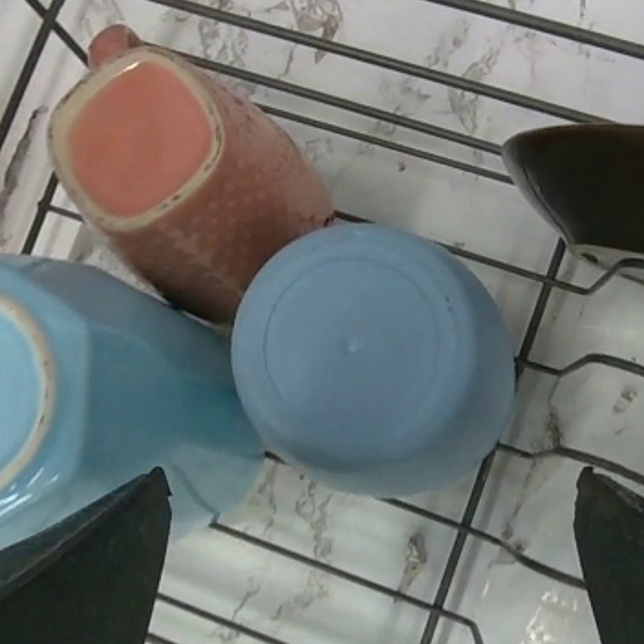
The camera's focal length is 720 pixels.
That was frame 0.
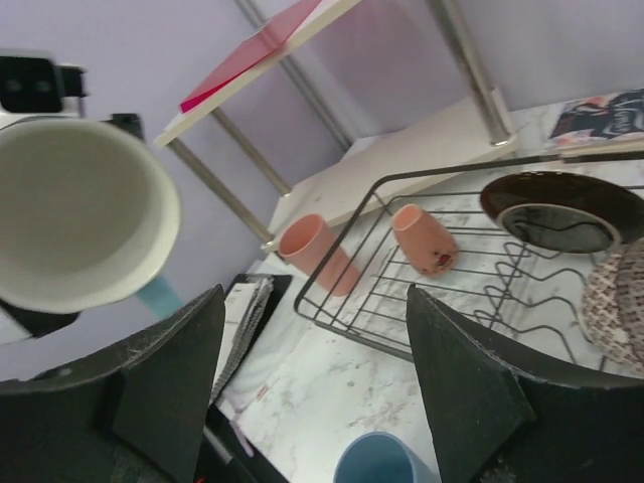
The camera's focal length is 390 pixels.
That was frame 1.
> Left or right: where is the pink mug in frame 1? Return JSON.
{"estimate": "right"}
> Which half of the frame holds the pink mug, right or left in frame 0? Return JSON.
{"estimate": "left"}
